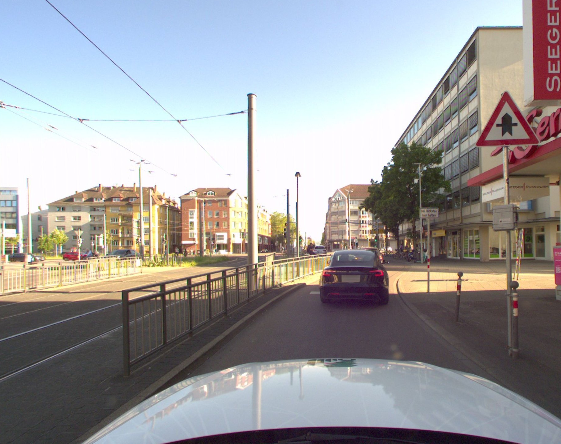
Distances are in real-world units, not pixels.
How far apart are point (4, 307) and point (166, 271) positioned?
36.8 feet

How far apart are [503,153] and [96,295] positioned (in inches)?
453

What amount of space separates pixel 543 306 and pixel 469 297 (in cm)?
190

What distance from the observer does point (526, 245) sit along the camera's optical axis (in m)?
25.0

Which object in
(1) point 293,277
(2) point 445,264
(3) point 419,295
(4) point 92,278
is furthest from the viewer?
(2) point 445,264

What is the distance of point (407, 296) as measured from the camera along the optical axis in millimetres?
8180

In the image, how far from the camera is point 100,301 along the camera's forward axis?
894 centimetres

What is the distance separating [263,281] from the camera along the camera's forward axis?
29.6 feet

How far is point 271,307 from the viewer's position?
7.47 meters

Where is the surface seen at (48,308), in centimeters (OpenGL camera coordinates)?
(-556, -213, -820)

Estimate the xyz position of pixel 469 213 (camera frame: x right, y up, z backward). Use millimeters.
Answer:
(17527, 843, -25225)

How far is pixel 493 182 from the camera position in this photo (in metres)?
7.81

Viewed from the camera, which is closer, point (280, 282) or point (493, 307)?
point (493, 307)

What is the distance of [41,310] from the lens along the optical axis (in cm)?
810

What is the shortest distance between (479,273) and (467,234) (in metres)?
14.2

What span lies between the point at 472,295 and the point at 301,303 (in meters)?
4.85

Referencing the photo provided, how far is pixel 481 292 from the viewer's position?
8114 mm

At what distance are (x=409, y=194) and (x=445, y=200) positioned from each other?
19.9 feet

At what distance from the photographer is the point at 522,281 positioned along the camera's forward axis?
10.3m

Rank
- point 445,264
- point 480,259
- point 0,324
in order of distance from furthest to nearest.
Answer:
point 480,259, point 445,264, point 0,324

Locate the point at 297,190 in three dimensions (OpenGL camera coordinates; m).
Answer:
(0.87, 1.36, -13.27)

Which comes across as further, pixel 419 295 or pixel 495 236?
pixel 495 236

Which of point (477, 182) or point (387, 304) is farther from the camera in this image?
point (477, 182)
